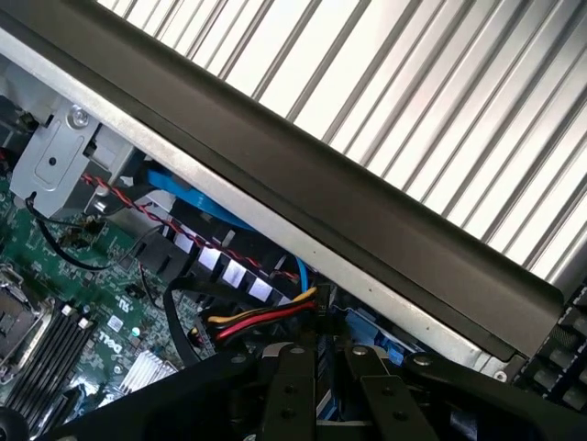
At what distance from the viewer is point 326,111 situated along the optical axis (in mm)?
333

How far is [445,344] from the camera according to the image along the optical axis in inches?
5.83

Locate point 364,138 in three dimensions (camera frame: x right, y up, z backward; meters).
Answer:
(0.065, 0.078, -0.328)

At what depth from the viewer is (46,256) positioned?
1.150 feet

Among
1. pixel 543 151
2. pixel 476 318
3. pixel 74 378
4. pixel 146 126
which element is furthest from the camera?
pixel 74 378

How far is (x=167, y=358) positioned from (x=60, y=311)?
4.54 inches

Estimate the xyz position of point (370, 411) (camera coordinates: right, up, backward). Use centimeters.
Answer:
(1.6, -3.9, -7.5)

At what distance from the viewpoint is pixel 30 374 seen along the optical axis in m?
0.348

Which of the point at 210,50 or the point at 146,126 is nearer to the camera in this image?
the point at 146,126

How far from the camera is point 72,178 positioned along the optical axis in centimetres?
25.3

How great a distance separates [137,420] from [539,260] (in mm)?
335

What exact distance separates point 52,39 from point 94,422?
0.615 feet

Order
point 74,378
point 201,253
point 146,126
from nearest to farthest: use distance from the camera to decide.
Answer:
point 146,126, point 201,253, point 74,378

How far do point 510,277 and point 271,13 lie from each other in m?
0.315

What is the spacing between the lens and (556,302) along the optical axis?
14.5 cm

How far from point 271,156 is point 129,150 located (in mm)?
74

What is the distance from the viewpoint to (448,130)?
319mm

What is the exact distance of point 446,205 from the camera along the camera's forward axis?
1.038ft

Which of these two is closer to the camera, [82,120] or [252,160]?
[252,160]

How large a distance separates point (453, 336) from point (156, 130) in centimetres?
16.0

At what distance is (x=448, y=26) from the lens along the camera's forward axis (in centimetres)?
31.9

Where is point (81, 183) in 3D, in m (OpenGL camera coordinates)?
(-0.152, 0.029, -0.256)

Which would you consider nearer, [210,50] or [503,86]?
[503,86]
